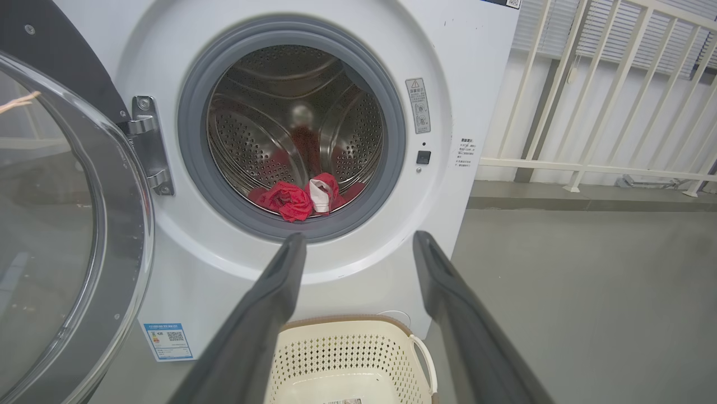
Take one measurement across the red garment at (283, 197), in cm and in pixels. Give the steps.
Physical span ≈ 6.4 cm
Edges: (276, 211), (291, 184)
Span in pixels = √((291 - 276)² + (211 - 184)²) = 31 px
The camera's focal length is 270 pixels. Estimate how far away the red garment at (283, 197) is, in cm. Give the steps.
Depth = focal length · physical span / span in pixels = 270 · 6.4 / 31 = 55.7 cm
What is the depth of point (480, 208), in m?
1.547
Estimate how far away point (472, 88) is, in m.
0.412
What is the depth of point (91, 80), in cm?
27.1
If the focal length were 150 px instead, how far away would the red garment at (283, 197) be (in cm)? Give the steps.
Depth = focal length · physical span / span in pixels = 150 · 6.4 / 31 = 31.0 cm
